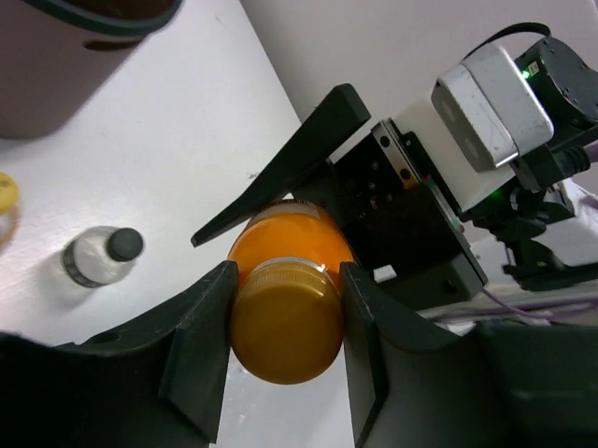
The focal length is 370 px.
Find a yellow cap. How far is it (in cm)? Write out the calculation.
Position in the image: (287, 313)
Opposite edges: (286, 261), (286, 384)
Span in the image = 384 − 261 = 123 px
True span ≈ 4.1 cm
Distance = focal length × true span ÷ span in the image = 370 × 4.1 ÷ 123 = 12.3 cm
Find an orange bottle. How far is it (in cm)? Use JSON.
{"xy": [290, 252], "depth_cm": 14.7}
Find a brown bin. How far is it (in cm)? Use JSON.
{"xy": [63, 47], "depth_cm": 27.6}
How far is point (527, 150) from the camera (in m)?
0.142
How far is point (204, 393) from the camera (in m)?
0.098
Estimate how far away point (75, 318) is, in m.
0.407
